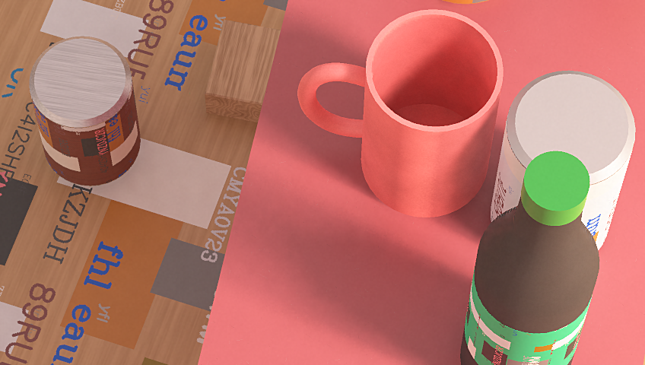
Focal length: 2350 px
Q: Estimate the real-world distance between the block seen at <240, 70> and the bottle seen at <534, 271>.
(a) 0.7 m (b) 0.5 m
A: (a) 0.7 m
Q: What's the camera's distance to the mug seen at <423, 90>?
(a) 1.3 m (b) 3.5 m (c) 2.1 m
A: (a) 1.3 m
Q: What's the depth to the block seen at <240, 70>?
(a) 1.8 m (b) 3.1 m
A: (a) 1.8 m
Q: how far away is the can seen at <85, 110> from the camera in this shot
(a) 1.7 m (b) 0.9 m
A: (a) 1.7 m
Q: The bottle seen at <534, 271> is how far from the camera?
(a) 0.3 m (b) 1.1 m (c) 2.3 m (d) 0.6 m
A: (b) 1.1 m
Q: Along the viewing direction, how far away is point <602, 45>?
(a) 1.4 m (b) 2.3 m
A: (a) 1.4 m
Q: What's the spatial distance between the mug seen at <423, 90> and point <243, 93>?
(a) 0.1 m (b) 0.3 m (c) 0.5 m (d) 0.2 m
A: (c) 0.5 m
